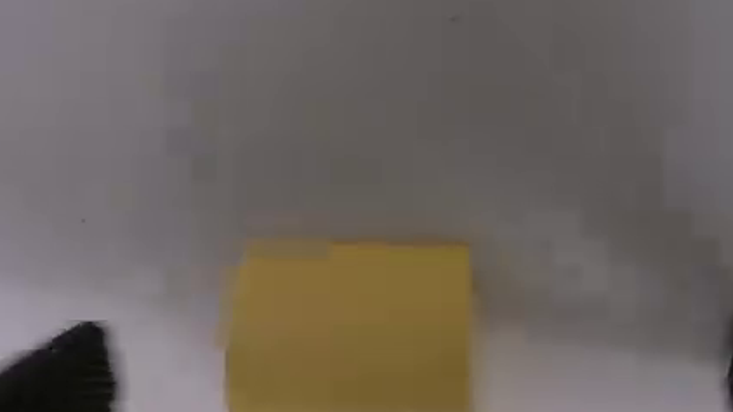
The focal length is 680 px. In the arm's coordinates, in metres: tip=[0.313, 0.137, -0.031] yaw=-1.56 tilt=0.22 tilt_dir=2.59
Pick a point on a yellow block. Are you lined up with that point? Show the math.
Yellow block: pixel (355, 362)
Spot straight below the gripper: (420, 357)
Gap right in the picture ~ -0.007 m
Gap up in the picture ~ 0.006 m
Picture right, in the arm's axes = (cos(yaw), sin(yaw)) = (cos(-1.56), sin(-1.56)) = (0.011, -1.000)
Picture up, in the arm's axes = (-sin(yaw), cos(yaw)) = (1.000, 0.011)
Move = gap right * picture right + gap up * picture up = -0.007 * (0.011, -1.000) + 0.006 * (1.000, 0.011) = (0.006, 0.007) m
Target = tip + move = (0.313, 0.137) + (0.006, 0.007) = (0.319, 0.144) m
Length of the move = sqrt(0.006**2 + 0.007**2) = 0.009 m
Lined up (within 0.02 m)? 0.009 < 0.02, so yes
